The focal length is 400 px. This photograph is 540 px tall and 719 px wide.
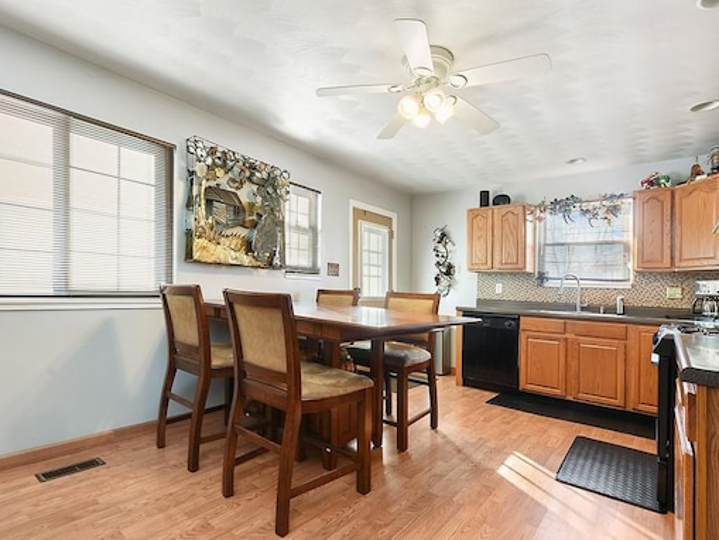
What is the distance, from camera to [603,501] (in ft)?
6.55

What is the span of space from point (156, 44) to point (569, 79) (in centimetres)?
242

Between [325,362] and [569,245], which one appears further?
[569,245]

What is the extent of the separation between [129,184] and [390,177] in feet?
9.36

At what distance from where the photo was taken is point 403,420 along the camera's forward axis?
2.54 meters

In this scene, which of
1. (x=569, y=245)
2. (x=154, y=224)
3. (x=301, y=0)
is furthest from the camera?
(x=569, y=245)

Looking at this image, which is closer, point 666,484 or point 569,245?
point 666,484

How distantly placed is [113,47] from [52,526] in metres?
2.42

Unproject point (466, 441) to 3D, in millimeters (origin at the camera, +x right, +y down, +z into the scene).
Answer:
(734, 1179, 2722)

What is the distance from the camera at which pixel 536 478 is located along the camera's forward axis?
7.26 ft

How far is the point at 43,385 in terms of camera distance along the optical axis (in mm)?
2269

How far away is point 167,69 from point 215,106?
1.75ft

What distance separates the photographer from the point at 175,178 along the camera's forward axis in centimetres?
292

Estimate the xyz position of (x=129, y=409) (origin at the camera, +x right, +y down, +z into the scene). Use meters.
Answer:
(-1.53, 0.93, 2.65)

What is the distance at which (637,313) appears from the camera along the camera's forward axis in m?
3.84

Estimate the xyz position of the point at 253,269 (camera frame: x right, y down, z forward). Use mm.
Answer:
(-921, -3, 3470)

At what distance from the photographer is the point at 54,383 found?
231 cm

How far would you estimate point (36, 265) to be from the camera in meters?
2.28

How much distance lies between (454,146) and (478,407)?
7.73 ft

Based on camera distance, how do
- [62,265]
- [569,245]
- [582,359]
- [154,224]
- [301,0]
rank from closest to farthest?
[301,0] < [62,265] < [154,224] < [582,359] < [569,245]

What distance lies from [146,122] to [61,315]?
4.53 ft

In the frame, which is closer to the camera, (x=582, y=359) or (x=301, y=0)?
(x=301, y=0)

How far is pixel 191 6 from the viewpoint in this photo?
191cm
